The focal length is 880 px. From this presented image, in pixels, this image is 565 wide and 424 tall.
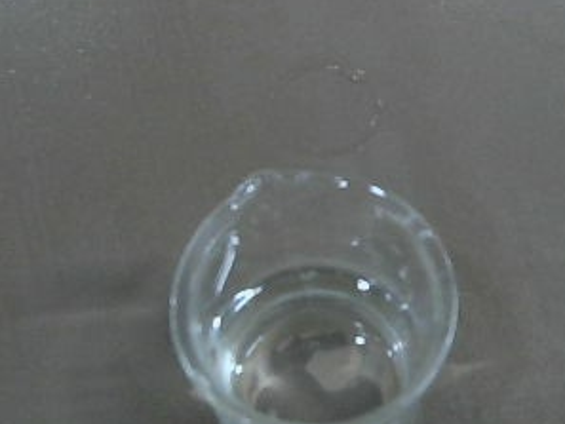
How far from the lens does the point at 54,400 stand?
21.1cm

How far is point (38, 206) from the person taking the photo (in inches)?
9.24

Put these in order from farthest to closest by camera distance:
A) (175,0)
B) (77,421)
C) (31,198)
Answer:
(175,0) > (31,198) > (77,421)

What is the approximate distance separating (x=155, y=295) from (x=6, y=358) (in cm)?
3.6

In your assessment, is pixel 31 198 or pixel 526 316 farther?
pixel 31 198

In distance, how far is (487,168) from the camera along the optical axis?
9.29 inches

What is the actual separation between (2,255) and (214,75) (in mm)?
75

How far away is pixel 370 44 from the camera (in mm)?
257

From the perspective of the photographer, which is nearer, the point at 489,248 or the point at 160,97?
the point at 489,248

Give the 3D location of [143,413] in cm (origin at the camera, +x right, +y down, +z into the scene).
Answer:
(-3.1, 4.6, 20.8)

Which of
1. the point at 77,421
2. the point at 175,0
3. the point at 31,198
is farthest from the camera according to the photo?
the point at 175,0

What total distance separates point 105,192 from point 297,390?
0.073 meters

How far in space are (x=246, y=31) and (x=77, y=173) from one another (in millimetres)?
65

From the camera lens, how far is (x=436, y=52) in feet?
0.836

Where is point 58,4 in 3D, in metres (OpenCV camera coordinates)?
(-0.067, -0.063, 0.267)

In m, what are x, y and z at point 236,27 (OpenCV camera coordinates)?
(-0.014, -0.055, 0.262)

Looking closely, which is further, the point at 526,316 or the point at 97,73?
the point at 97,73

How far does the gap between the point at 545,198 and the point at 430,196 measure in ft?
0.100

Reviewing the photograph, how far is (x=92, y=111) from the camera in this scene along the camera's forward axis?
24.8cm

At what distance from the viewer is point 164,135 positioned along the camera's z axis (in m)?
0.244

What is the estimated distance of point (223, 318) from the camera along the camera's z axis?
218mm

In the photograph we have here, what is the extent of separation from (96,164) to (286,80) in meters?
0.058

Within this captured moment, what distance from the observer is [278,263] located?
22.5cm
